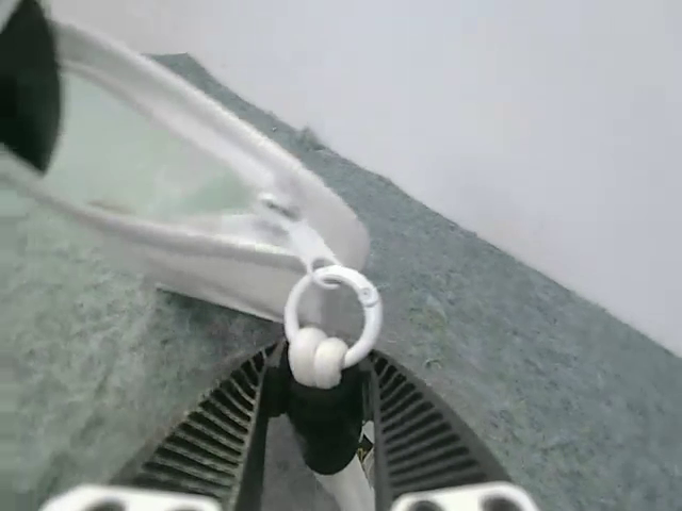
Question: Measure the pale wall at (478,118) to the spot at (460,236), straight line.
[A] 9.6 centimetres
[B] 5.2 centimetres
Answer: [A] 9.6 centimetres

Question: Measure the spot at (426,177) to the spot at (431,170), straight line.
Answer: 0.7 centimetres

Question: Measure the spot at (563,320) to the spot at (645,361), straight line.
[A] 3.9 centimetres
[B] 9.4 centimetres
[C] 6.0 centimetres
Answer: [C] 6.0 centimetres

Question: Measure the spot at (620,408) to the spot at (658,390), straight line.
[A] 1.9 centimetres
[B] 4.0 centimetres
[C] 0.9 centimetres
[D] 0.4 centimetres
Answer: [B] 4.0 centimetres

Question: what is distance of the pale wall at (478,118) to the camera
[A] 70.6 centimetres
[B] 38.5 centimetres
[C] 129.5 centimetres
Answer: [B] 38.5 centimetres

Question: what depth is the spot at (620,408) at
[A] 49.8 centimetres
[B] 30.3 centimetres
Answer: [B] 30.3 centimetres

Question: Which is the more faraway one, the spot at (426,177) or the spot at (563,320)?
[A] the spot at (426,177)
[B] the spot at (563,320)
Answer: [A] the spot at (426,177)

